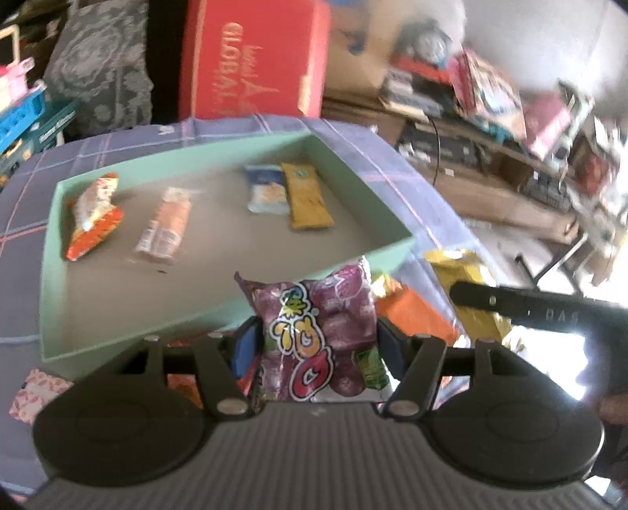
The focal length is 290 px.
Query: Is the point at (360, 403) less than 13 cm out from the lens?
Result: Yes
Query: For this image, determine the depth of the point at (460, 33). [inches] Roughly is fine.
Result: Around 26 in
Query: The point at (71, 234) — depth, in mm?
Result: Around 267 mm
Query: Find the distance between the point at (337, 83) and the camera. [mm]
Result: Around 731 mm
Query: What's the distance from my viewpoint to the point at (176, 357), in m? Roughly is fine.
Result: Around 0.08 m
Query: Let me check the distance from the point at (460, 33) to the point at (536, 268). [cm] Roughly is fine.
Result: Around 125 cm
